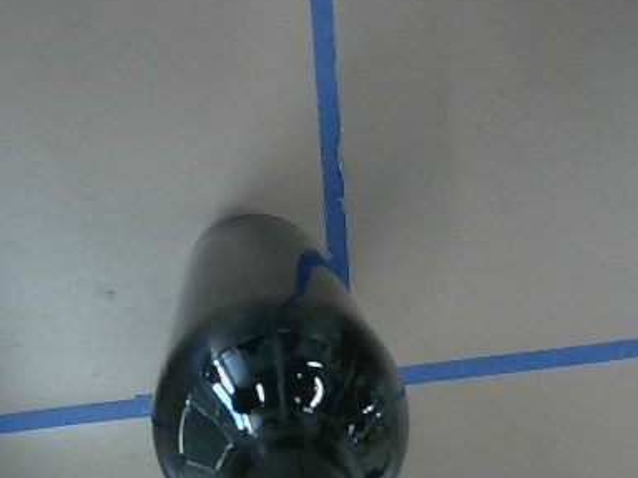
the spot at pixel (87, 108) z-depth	33 centimetres
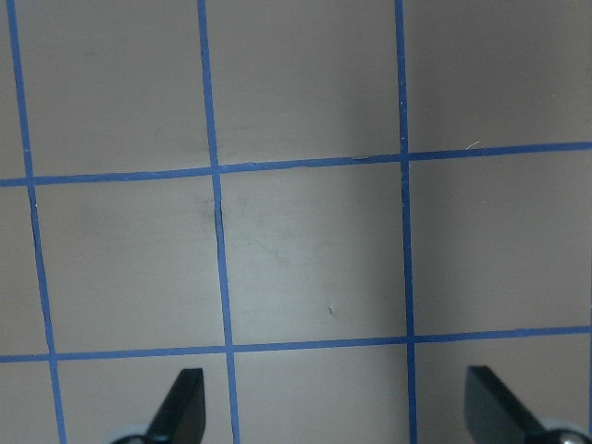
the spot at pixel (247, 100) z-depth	53 centimetres
